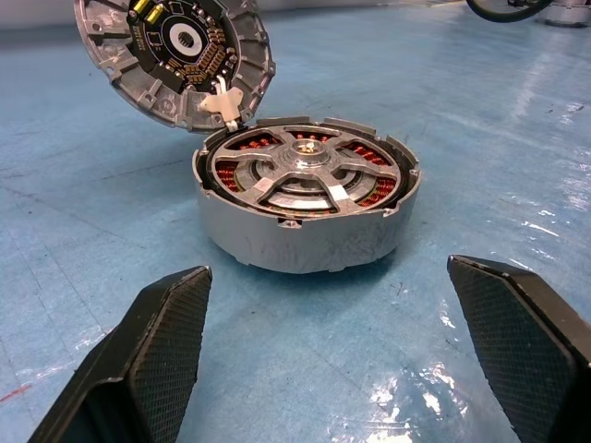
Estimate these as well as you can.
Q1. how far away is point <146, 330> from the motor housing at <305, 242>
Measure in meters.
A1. A string stretched from the motor housing at <305, 242> to point <146, 330> would measure 0.062 m.

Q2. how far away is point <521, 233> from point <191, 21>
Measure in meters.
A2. A string stretched from point <191, 21> to point <521, 233> would measure 0.185 m.

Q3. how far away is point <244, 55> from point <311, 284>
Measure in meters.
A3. A string stretched from point <311, 284> to point <244, 55> would measure 0.119 m.

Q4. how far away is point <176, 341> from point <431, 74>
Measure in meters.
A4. A string stretched from point <431, 74> to point <176, 341> would measure 0.378 m.

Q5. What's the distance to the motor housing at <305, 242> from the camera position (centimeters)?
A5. The motor housing at <305, 242> is at a depth of 12.0 cm.

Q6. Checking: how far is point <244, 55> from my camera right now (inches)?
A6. In camera coordinates, point <244, 55> has a depth of 7.1 in.

